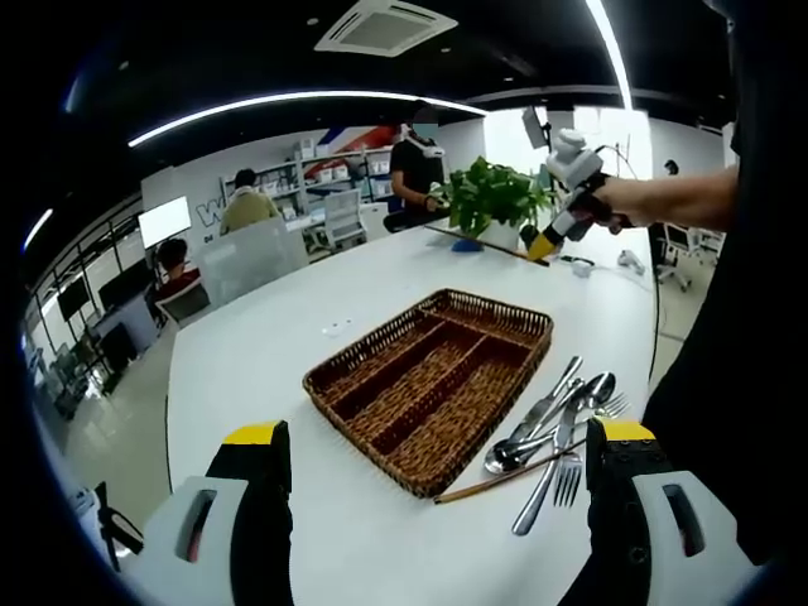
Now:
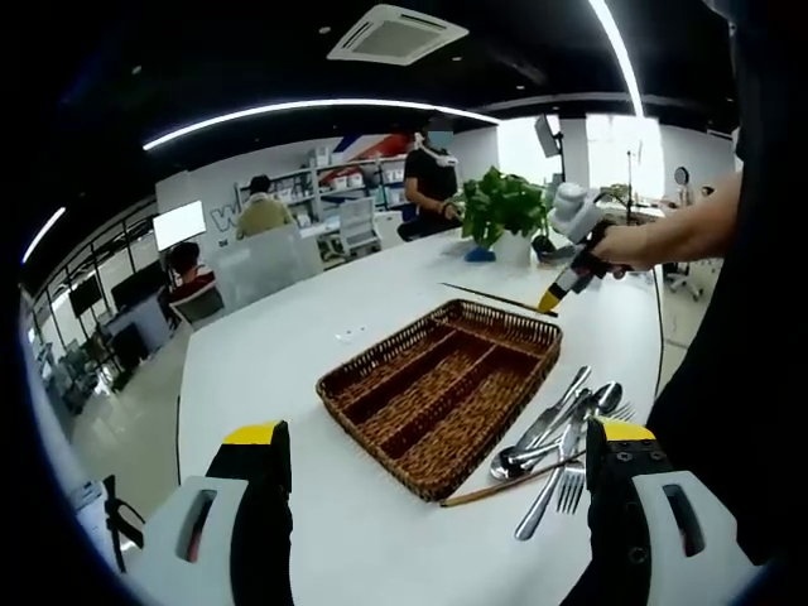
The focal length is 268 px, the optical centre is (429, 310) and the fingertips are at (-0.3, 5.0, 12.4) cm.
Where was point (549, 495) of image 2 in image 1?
[545, 488]
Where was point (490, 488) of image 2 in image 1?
[485, 483]
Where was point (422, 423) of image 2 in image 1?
[412, 417]
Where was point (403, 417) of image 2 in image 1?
[393, 411]
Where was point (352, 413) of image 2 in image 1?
[341, 408]
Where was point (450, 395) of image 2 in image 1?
[440, 388]
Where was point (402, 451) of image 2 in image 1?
[392, 446]
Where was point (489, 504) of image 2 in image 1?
[483, 499]
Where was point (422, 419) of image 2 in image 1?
[412, 413]
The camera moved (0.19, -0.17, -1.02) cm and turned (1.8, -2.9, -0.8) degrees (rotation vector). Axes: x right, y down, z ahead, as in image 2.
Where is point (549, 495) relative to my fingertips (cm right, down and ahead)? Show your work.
In image 1: (545, 488)
Lens distortion: too large to triangulate
Depth by eye ≈ 22.2 cm
Right of the camera ≈ 13.3 cm
Down from the camera ≈ 20.6 cm
From the fingertips = (right, down, depth) − fingertips = (13.3, 20.6, 22.2) − (-0.3, 5.0, 12.4) = (13.6, 15.6, 9.8) cm
Would the fingertips close on that exact spot? no
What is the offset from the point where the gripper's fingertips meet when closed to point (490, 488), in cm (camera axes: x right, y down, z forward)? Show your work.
In image 1: (485, 483)
Lens distortion: too large to triangulate
Depth by eye ≈ 24.5 cm
Right of the camera ≈ 6.8 cm
Down from the camera ≈ 19.9 cm
From the fingertips = (right, down, depth) − fingertips = (6.8, 19.9, 24.5) − (-0.3, 5.0, 12.4) = (7.1, 14.9, 12.1) cm
Would the fingertips close on that exact spot? no
